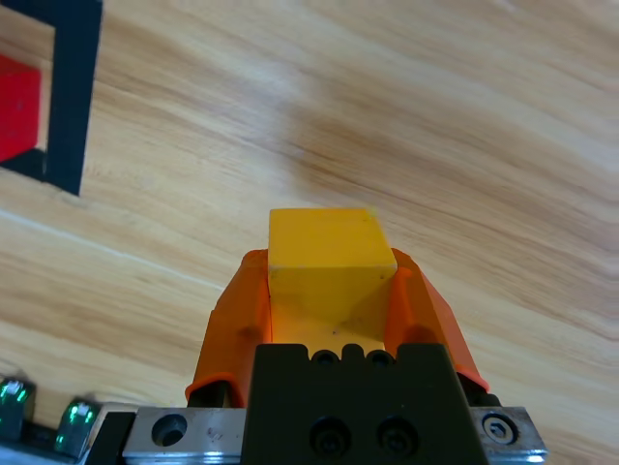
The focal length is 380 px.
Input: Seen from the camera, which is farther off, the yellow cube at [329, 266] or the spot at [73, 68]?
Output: the spot at [73, 68]
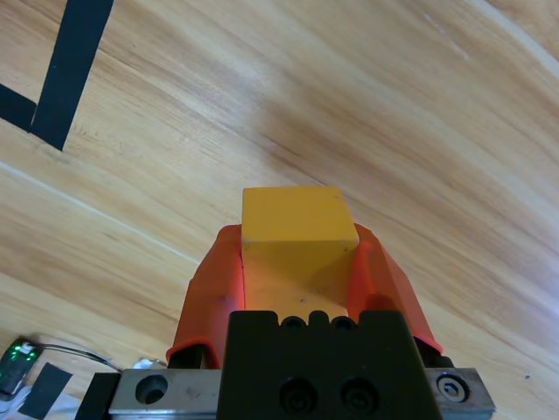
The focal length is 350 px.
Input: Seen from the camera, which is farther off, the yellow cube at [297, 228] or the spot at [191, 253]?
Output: the spot at [191, 253]
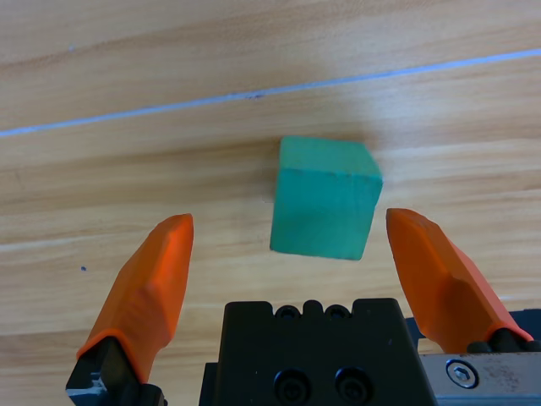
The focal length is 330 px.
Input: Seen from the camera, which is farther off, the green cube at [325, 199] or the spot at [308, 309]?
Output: the green cube at [325, 199]
